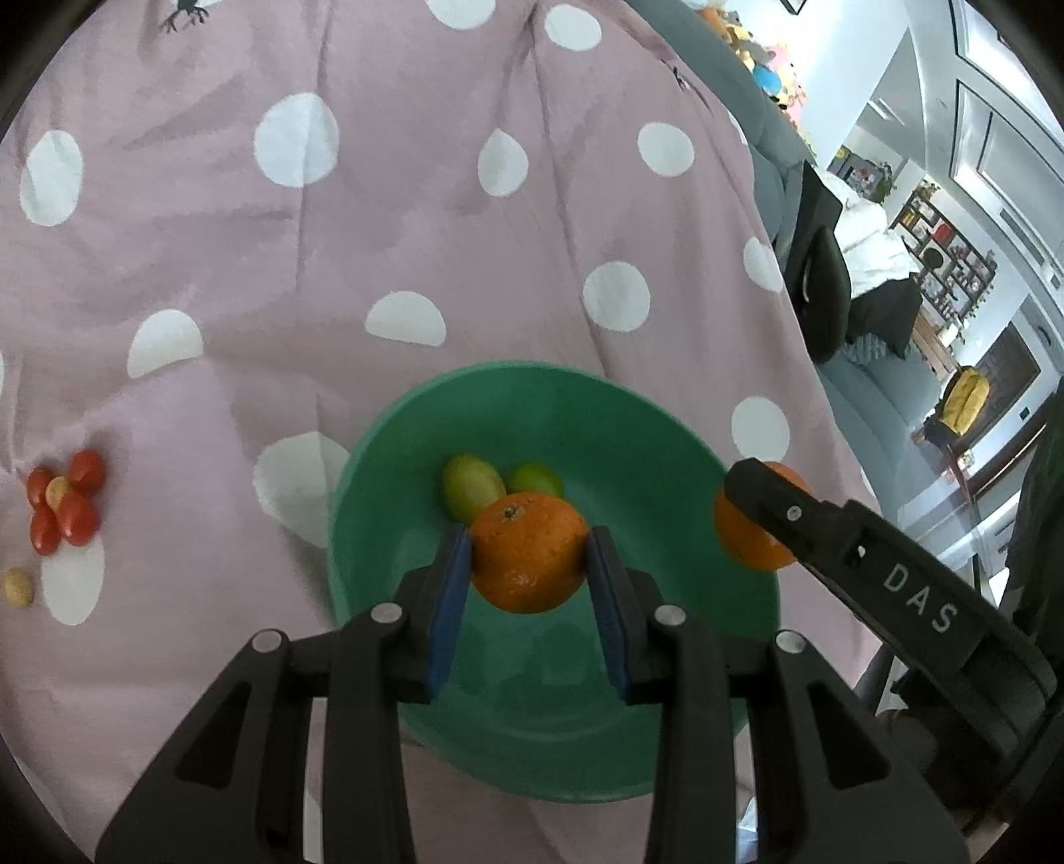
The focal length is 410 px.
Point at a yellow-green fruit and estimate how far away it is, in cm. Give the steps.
Position in the image: (474, 484)
Edges: (445, 504), (491, 466)
Span in the image = sqrt((491 - 445)^2 + (504 - 466)^2) = 60 px
Physical span ≈ 3.2 cm
Distance = focal length * physical span / span in the image = 410 * 3.2 / 60 = 21.9 cm
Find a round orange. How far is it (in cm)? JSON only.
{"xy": [530, 538], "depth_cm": 11.7}
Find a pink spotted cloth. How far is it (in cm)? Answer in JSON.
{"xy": [267, 217], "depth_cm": 21.3}
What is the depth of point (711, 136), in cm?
36.6
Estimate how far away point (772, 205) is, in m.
0.618
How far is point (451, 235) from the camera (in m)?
0.328
